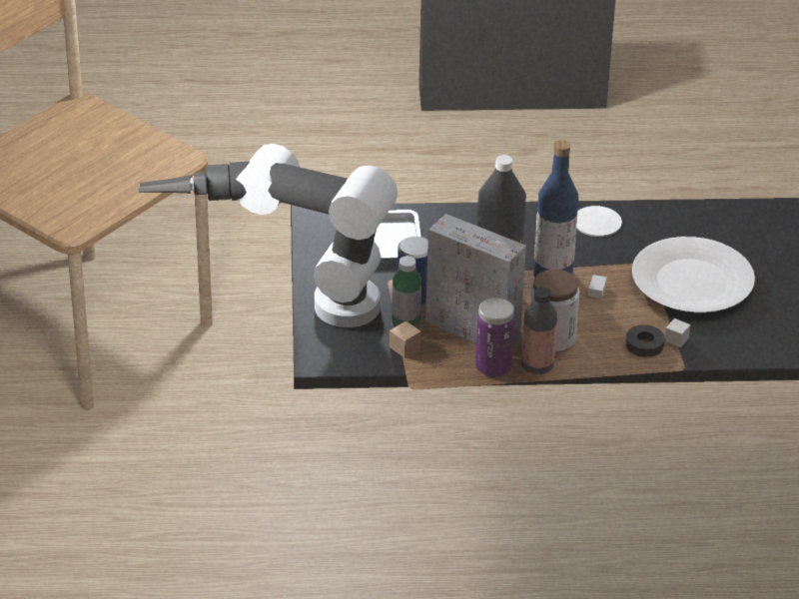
the camera and the block seen at (597,287) more than 21 feet apart? Reply YES or NO. Answer: NO
Compute the depth of the bottle seen at (406,293) in camera coordinates. Use feet. Answer in a sentence. Answer: The distance from the camera to the bottle seen at (406,293) is 14.4 feet.
What is the depth value of point (678,375) (feet)? Answer in a sentence. Answer: In camera coordinates, point (678,375) has a depth of 14.3 feet.
What's the distance to point (342,305) from the camera position (feet)? Answer in a sentence. Answer: The estimated depth of point (342,305) from the camera is 14.5 feet.
Estimate the real-world distance between the block seen at (597,287) and the bottle seen at (406,293). Use feet. Answer in a sentence. Answer: The block seen at (597,287) and the bottle seen at (406,293) are 1.3 feet apart.
What's the distance from my viewpoint to point (460,321) (feet)? Answer in a sentence. Answer: The distance between the lens and point (460,321) is 14.4 feet.
